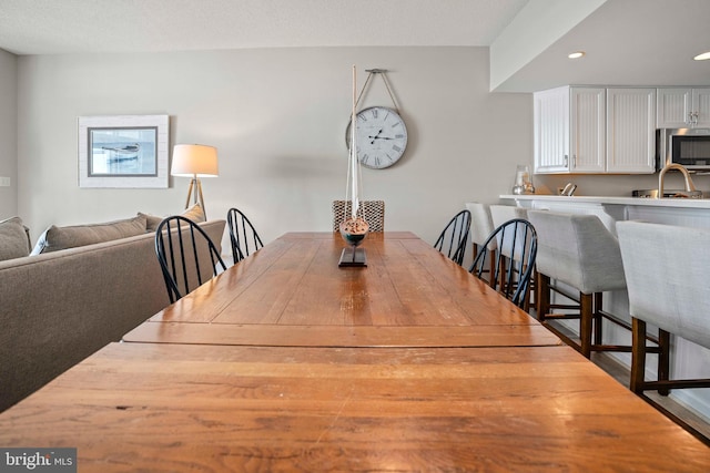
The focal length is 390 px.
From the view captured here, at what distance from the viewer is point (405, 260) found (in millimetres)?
1606

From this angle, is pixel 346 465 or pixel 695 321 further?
pixel 695 321

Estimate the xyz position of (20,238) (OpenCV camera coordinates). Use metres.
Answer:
(-1.24, 0.01, 1.44)

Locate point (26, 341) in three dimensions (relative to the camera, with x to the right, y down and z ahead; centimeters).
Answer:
(-100, 32, 119)

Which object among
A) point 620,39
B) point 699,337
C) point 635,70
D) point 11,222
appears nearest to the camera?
point 699,337

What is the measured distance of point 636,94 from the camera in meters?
3.85

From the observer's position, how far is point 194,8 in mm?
3248

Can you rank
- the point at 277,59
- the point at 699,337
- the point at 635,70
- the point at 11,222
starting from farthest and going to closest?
the point at 277,59
the point at 635,70
the point at 11,222
the point at 699,337

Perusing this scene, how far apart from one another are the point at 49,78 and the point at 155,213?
1.89 m

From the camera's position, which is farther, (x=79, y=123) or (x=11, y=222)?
(x=79, y=123)

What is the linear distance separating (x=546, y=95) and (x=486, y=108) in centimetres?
60

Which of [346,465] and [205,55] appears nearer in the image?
[346,465]

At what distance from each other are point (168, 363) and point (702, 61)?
447 cm

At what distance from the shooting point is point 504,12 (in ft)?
10.9

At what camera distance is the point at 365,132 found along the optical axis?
4062 mm

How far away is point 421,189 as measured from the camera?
4102mm

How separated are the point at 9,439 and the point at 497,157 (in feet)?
13.9

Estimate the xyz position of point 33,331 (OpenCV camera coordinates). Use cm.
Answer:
(-100, 30, 121)

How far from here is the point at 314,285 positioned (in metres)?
1.19

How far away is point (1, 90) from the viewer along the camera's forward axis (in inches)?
162

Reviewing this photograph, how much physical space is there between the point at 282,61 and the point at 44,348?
3.59 meters

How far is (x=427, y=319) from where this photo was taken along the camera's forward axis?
2.80 ft

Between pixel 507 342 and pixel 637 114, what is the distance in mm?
4253
